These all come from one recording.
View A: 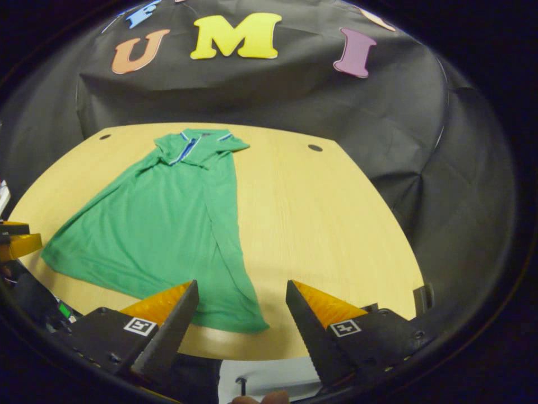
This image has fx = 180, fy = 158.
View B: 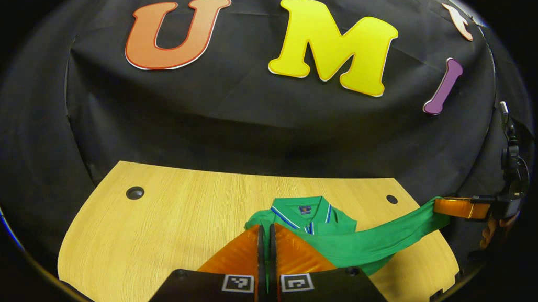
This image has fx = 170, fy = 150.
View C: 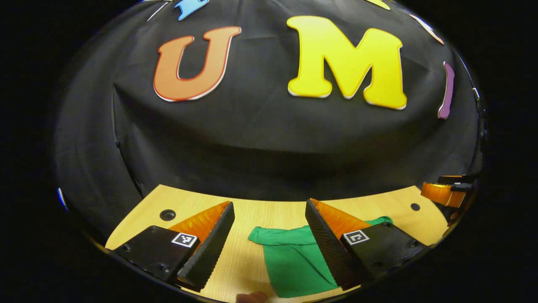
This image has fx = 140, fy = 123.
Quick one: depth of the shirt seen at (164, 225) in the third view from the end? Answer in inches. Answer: I'd say 9.6 inches.
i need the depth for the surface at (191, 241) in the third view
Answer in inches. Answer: Close to 2.2 inches.
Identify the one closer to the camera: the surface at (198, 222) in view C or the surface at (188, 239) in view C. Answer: It looks like the surface at (188, 239) in view C is nearer.
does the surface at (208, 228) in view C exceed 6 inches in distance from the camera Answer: No.
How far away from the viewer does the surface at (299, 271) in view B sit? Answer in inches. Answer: 2.7 inches.
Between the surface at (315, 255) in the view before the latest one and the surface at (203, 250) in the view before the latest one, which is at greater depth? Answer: The surface at (203, 250) in the view before the latest one, by depth.
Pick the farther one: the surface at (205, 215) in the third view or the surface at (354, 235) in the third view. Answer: It would be the surface at (205, 215) in the third view.
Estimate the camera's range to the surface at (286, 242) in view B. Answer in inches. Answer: Roughly 4.2 inches from the viewpoint.
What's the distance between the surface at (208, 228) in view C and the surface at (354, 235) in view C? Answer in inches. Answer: About 4.2 inches.
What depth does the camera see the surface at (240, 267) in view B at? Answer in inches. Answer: About 2.9 inches.
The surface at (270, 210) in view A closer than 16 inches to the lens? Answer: Yes.
